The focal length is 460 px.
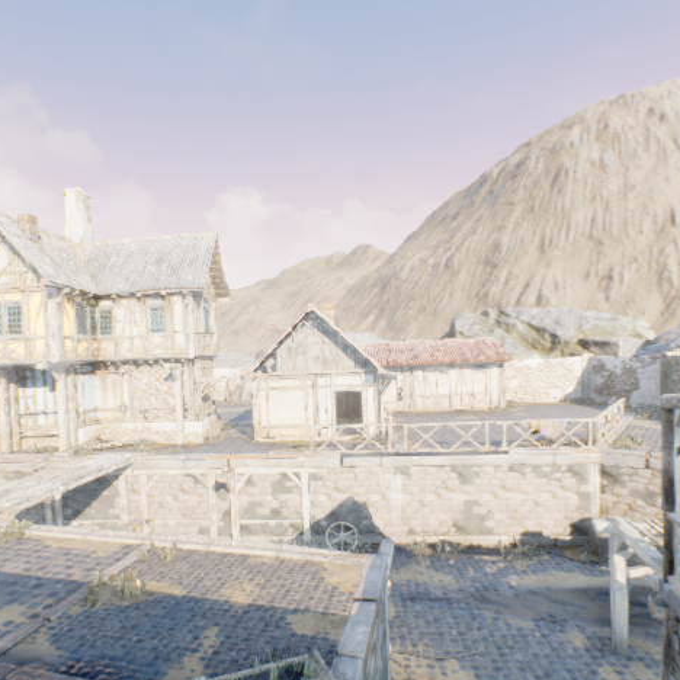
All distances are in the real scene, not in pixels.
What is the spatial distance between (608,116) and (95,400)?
3797 inches

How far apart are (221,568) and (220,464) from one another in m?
9.35

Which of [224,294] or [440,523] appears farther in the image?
[224,294]

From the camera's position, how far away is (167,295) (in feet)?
67.3

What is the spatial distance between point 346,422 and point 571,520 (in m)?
12.2

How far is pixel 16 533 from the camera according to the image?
957 centimetres

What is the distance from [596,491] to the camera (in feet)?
56.0

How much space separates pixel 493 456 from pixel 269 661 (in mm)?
13077

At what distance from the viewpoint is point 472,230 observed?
83.9 meters

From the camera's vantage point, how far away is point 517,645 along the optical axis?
11104mm

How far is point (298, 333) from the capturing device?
820 inches

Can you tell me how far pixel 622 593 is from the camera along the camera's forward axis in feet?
35.7

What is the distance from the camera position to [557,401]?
32.9 m

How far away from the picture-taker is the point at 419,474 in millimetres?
17166

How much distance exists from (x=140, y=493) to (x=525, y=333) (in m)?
31.3

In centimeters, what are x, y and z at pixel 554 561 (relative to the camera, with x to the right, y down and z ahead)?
(700, 738, 1566)

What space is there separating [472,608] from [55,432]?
1806 cm

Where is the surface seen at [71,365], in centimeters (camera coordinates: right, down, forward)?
(-1171, 114, 1916)

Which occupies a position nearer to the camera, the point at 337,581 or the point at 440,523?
the point at 337,581

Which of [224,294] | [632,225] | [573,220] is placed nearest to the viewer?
[224,294]

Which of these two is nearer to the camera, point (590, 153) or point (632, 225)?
point (632, 225)

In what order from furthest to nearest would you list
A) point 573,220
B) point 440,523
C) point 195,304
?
point 573,220, point 195,304, point 440,523

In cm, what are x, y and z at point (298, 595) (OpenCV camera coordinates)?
(-69, 416, 726)
